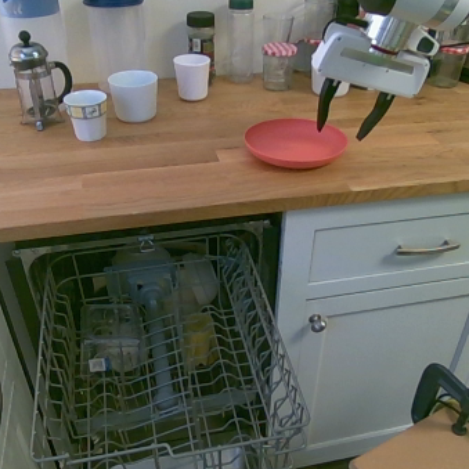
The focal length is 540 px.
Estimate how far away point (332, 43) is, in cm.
85.7
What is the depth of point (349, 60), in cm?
87.9
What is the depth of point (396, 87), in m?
0.93
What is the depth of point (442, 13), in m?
0.74
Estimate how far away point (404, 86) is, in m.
0.93
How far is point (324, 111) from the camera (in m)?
0.94
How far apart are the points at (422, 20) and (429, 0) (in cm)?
3.3
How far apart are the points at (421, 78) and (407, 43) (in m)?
0.09
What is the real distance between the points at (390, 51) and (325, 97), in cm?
12.4
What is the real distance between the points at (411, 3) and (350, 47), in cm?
15.6
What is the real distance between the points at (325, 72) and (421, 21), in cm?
17.2
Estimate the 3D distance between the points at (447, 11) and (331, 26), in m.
0.18
